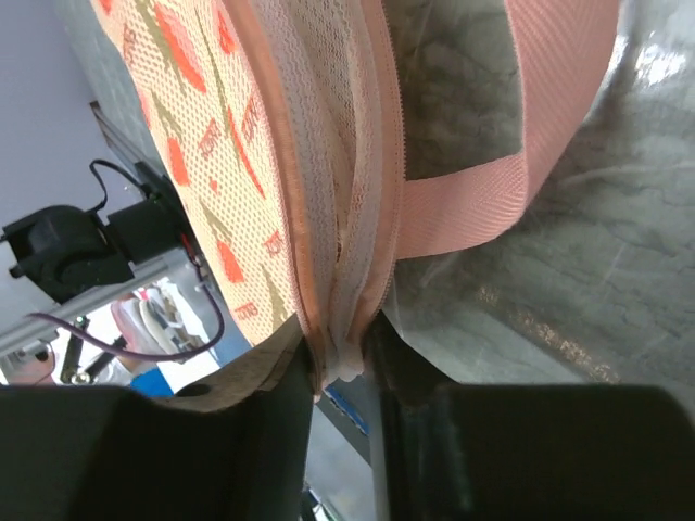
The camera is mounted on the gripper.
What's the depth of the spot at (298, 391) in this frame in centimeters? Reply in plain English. It's about 10.9 cm away.
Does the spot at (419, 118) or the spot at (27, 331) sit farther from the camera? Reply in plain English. The spot at (27, 331) is the farther one.
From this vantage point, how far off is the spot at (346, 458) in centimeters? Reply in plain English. It's about 39.0 cm away.
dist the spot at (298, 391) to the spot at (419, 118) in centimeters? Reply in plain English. Approximately 8.5 cm.
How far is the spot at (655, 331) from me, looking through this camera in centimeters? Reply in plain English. I'd say 10.0 cm.
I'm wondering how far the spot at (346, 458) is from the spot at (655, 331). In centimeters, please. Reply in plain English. 34.4 cm or so.
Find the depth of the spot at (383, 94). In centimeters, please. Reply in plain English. That's 9.9 cm.
